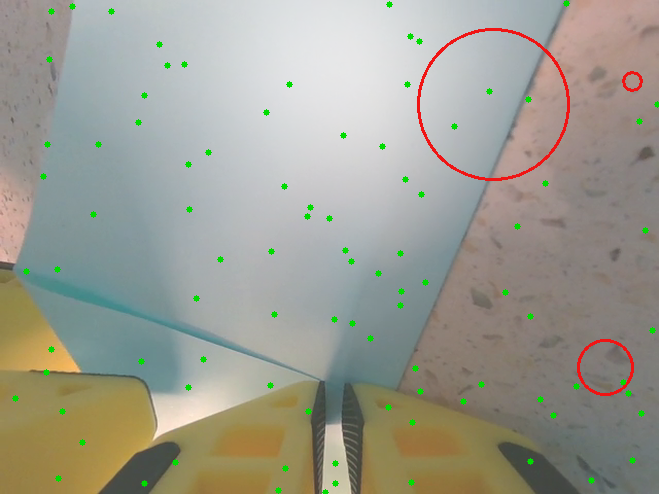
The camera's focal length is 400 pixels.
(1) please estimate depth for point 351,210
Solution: About 8.0 cm from the camera.
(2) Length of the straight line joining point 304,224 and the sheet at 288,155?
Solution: Somewhere around 1.5 cm.
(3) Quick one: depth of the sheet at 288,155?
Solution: Around 8.6 cm.
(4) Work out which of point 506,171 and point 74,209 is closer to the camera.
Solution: Point 506,171 is the nearer one.
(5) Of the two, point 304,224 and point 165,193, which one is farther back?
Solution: I'd go with point 165,193.
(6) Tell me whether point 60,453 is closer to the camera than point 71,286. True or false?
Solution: True
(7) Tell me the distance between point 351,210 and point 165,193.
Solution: Somewhere around 5.9 cm.
